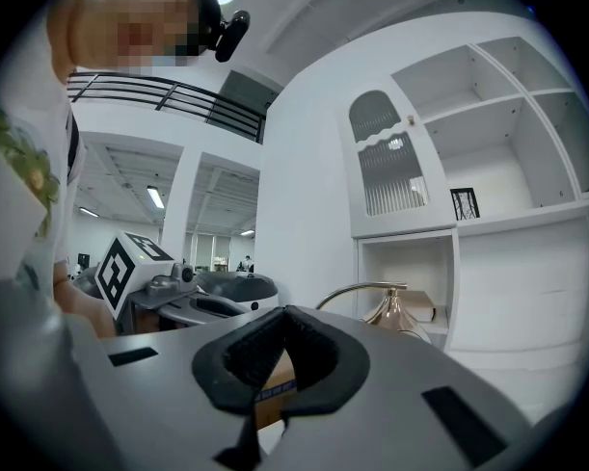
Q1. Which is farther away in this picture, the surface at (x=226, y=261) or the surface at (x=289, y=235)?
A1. surface at (x=226, y=261)

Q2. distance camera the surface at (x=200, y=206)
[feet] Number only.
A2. 10

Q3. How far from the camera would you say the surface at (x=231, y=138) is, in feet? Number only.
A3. 5

